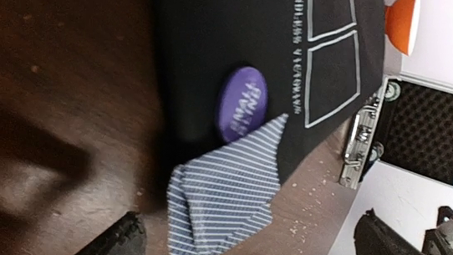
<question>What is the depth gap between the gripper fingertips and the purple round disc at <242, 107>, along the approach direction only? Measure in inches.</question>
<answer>Along the tool axis, the purple round disc at <242, 107> sits beyond the tool tip by 2.8in.</answer>
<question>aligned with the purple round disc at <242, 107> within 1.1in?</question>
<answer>Yes</answer>
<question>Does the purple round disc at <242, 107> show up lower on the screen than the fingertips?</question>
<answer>No.</answer>
